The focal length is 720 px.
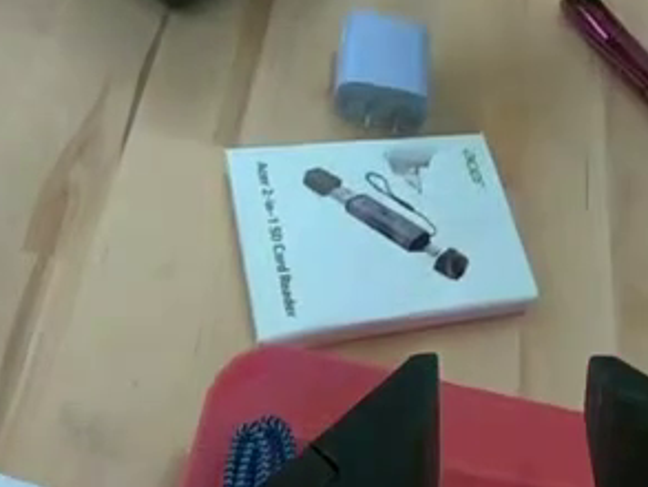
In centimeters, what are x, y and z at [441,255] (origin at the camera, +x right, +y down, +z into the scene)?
(4.9, 0.5, 29.2)

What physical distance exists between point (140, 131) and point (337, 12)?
0.388ft

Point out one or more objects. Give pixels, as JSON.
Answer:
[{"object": "blue braided cable", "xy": [257, 459]}]

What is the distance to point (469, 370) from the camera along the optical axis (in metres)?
0.287

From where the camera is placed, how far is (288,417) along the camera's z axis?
220mm

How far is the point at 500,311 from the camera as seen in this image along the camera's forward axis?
292mm

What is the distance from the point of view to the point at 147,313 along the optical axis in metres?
0.280

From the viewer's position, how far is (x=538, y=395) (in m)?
0.287

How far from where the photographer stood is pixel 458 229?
11.78 inches

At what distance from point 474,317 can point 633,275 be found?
0.090 metres

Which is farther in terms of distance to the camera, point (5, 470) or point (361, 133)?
point (361, 133)

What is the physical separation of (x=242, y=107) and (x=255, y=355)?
0.494 ft

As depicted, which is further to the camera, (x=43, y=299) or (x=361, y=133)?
(x=361, y=133)

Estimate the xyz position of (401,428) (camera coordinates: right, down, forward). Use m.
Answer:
(0.009, 0.020, 0.078)

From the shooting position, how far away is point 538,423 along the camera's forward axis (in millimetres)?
279

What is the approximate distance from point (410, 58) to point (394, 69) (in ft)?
0.036

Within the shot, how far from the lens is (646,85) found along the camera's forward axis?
0.371 meters
